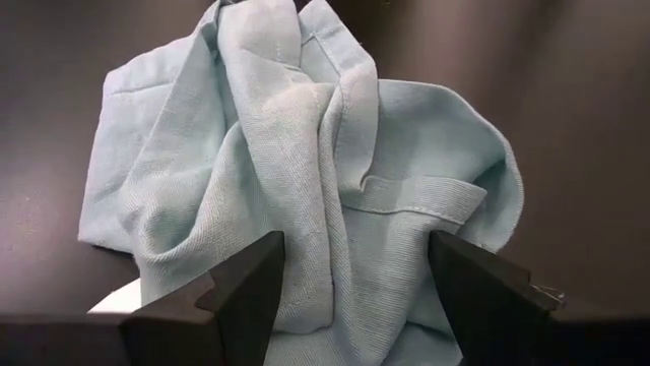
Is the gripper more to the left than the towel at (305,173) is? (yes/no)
no
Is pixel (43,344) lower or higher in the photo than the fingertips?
lower
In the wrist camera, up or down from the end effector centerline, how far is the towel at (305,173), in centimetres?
2.1 up
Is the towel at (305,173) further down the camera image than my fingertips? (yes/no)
no
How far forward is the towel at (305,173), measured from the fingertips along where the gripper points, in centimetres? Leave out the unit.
1.2
